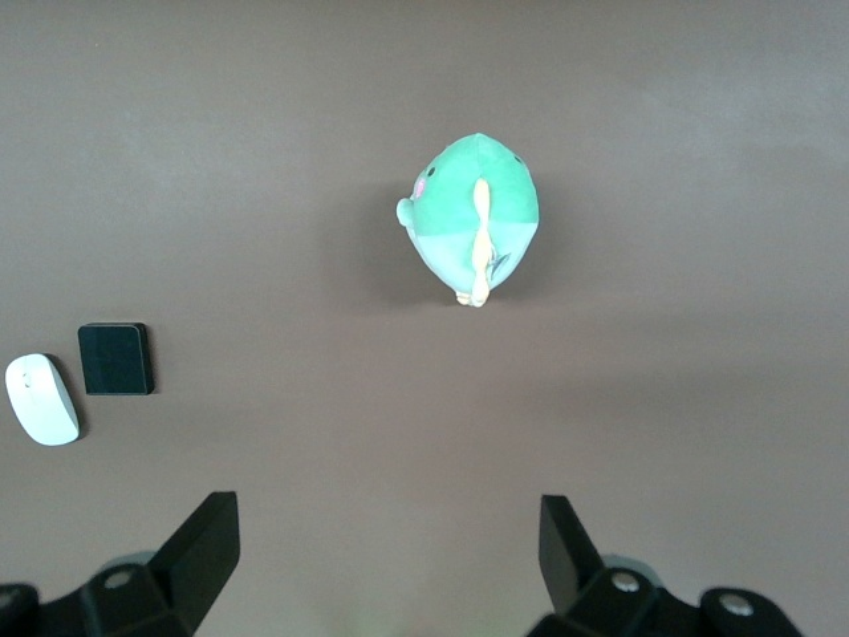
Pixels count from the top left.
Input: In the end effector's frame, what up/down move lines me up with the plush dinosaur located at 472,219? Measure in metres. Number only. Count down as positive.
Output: -0.11
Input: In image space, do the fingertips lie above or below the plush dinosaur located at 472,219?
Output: below
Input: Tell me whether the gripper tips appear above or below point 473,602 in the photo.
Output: above
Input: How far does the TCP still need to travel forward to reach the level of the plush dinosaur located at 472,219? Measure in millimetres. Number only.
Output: 237
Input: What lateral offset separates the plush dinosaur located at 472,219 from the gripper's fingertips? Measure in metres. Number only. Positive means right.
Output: +0.05
